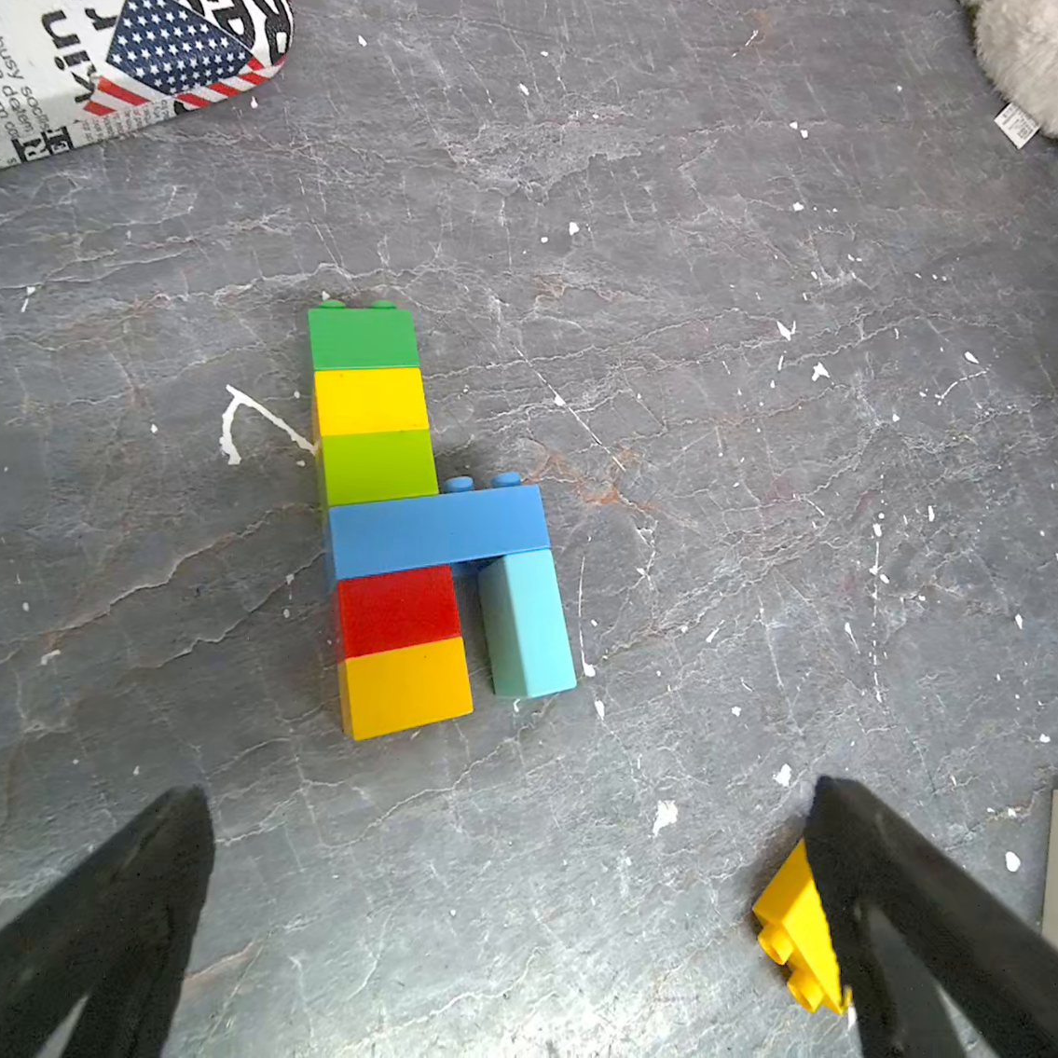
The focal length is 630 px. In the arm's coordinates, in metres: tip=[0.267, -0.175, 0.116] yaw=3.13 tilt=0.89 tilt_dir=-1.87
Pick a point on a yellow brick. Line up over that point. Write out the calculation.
Yellow brick: pixel (360, 399)
Going straight down, the gripper lands at: (397, 785)
Offset right in the image ≈ -0.023 m
Offset up in the image ≈ 0.099 m
Image right, in the arm's axes = (cos(yaw), sin(yaw)) = (cos(3.13), sin(3.13)) = (-1.000, 0.012)
Image up, in the arm's axes = (-sin(yaw), cos(yaw)) = (-0.012, -1.000)
Move = offset right × image right + offset up × image up = -0.023 × (-1.000, 0.012) + 0.099 × (-0.012, -1.000) = (0.022, -0.099) m
Goal = tip + move = (0.267, -0.175) + (0.022, -0.099) = (0.289, -0.274) m
Distance to move = √(0.022² + (-0.099)²) = 0.101 m
Lined up before the move (within 0.02 m)? 0.101 ≥ 0.02, so no
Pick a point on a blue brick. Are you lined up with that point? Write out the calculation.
Blue brick: pixel (460, 528)
Going straight down, the gripper lands at: (397, 785)
Offset right in the image ≈ 0.008 m
Offset up in the image ≈ 0.065 m
Image right, in the arm's axes = (cos(yaw), sin(yaw)) = (cos(3.13), sin(3.13)) = (-1.000, 0.012)
Image up, in the arm's axes = (-sin(yaw), cos(yaw)) = (-0.012, -1.000)
Move = offset right × image right + offset up × image up = 0.008 × (-1.000, 0.012) + 0.065 × (-0.012, -1.000) = (-0.009, -0.065) m
Goal = tip + move = (0.267, -0.175) + (-0.009, -0.065) = (0.258, -0.240) m
Distance to move = √((-0.009)² + (-0.065)²) = 0.066 m
Lined up (within 0.02 m)? 0.066 ≥ 0.02, so no
